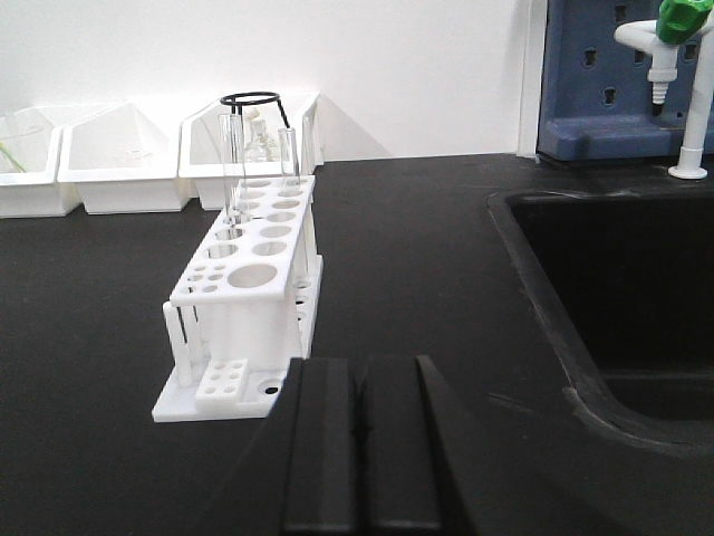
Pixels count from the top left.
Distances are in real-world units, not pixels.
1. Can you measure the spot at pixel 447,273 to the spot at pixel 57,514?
36.7cm
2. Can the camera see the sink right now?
Yes
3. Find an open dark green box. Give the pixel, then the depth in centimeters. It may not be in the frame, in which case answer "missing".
missing
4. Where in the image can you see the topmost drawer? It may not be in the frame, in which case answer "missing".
missing
